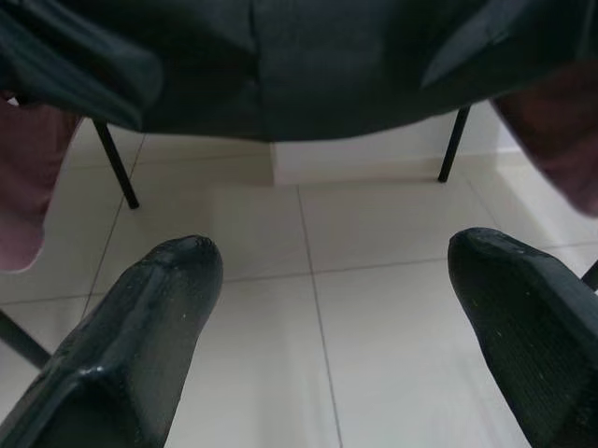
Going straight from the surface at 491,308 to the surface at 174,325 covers 65 mm.
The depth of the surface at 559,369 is 60 mm.
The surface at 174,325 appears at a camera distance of 70 mm.
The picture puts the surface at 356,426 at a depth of 715 mm.
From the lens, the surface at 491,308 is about 80 mm away.
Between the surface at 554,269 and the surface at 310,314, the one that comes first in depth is the surface at 554,269.
